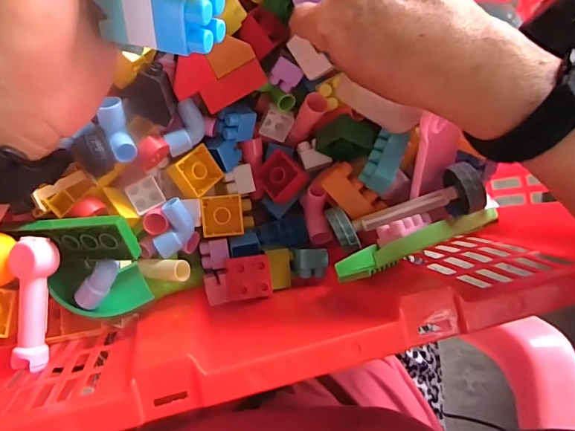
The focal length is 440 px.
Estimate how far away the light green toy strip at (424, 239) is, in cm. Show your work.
Opposite edges: (337, 277), (495, 208)
Physical size across the view ≈ 12.2 cm
Apparent size = √((495 − 337)² + (277 − 208)²) = 172 px
Depth = focal length × physical size ÷ apparent size = 440 × 12.2 ÷ 172 = 31.2 cm
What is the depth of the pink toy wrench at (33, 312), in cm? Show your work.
Opposite edges: (33, 236), (33, 373)
Physical size across the view ≈ 9.1 cm
Apparent size = 373 − 236 = 137 px
Depth = focal length × physical size ÷ apparent size = 440 × 9.1 ÷ 137 = 29.2 cm
